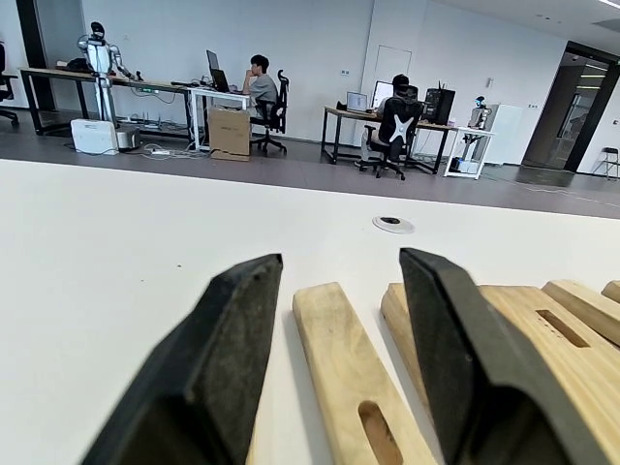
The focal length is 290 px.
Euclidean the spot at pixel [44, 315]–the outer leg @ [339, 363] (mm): 192
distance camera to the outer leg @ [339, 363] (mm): 154
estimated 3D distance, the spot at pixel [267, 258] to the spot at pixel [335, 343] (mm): 95
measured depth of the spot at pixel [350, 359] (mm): 158
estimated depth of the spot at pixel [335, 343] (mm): 167
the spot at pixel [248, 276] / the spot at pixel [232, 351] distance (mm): 19
